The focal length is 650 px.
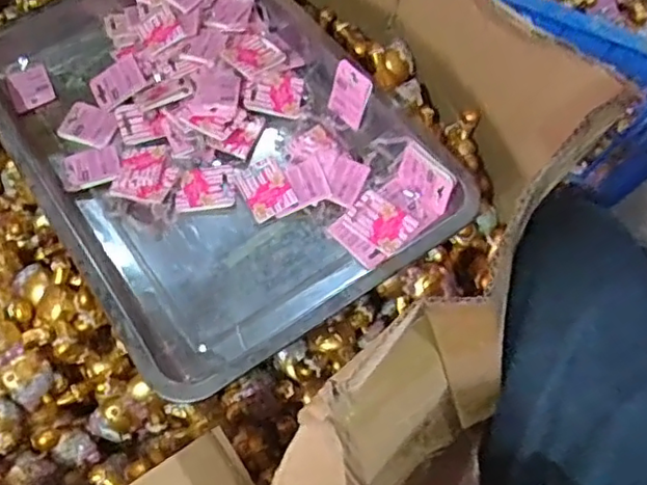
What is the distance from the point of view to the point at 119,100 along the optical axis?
687 mm

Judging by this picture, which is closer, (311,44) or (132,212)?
(132,212)

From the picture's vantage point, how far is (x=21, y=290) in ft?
2.00

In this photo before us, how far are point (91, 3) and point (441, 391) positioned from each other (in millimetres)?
582

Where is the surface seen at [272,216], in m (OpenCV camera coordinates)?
(-0.049, -0.025, 0.623)

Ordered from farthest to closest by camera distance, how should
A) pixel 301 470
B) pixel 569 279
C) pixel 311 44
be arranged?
1. pixel 311 44
2. pixel 569 279
3. pixel 301 470

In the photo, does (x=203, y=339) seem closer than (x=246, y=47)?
Yes

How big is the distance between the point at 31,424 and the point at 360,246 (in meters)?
0.34

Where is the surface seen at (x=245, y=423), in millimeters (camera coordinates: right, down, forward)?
(-72, 167, 599)

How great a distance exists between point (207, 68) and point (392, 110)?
0.20 meters

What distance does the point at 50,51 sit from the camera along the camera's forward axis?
0.73m

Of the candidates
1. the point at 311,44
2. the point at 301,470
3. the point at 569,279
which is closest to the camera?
the point at 301,470

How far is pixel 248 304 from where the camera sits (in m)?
0.58

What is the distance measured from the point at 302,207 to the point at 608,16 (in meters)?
0.77

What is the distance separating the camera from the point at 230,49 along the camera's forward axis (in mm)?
693

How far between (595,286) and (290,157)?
295mm

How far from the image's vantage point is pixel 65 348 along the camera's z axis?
1.906 feet

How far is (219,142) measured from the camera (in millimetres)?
656

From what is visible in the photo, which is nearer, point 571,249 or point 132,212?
point 571,249

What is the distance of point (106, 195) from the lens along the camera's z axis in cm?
63.0

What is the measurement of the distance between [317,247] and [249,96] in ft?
0.60

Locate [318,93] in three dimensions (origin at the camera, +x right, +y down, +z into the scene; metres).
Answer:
(-0.006, -0.160, 0.703)

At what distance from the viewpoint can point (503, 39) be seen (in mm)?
602
